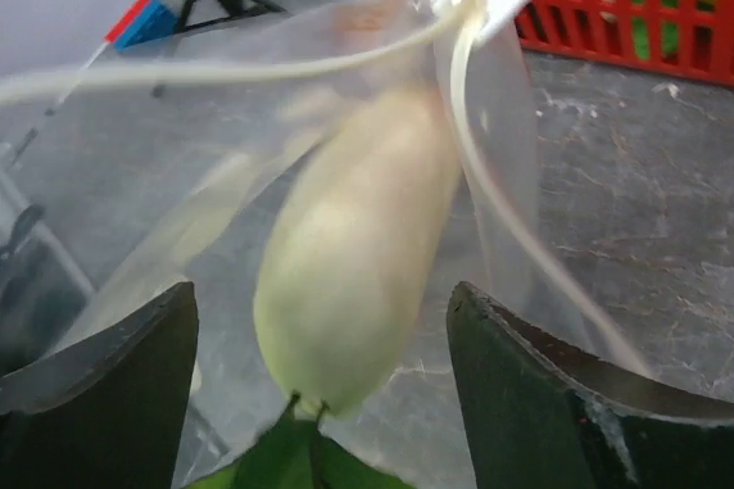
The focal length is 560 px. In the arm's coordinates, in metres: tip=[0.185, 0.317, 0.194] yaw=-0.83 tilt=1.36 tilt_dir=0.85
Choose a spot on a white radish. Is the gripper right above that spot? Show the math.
White radish: pixel (370, 302)
Where the gripper would land: (322, 292)
Offset right in the image ≈ 0.012 m
Offset up in the image ≈ -0.003 m
Image right, in the arm's axes = (cos(yaw), sin(yaw)) = (cos(-0.83), sin(-0.83)) = (0.675, -0.738)
Image up, in the arm's axes = (-sin(yaw), cos(yaw)) = (0.738, 0.675)
Move = offset right × image right + offset up × image up = 0.012 × (0.675, -0.738) + (-0.003) × (0.738, 0.675) = (0.006, -0.011) m
Goal = tip + move = (0.185, 0.317) + (0.006, -0.011) = (0.191, 0.306) m
Length of the move = √(0.006² + (-0.011)²) = 0.013 m
Lined up (within 0.02 m)? 0.013 < 0.02, so yes
